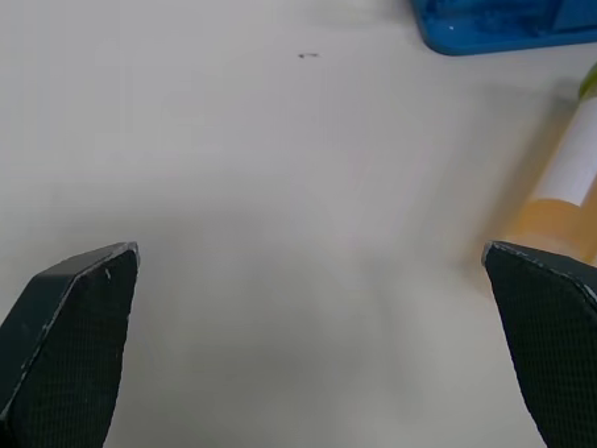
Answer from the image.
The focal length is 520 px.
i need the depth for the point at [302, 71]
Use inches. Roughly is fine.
10 in.
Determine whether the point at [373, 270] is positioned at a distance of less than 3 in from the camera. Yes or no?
No.
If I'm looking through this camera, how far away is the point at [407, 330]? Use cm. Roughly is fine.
17 cm.
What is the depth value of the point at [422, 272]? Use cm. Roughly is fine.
19 cm.
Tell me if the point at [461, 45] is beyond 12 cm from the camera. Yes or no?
Yes.
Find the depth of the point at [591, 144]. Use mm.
194 mm.
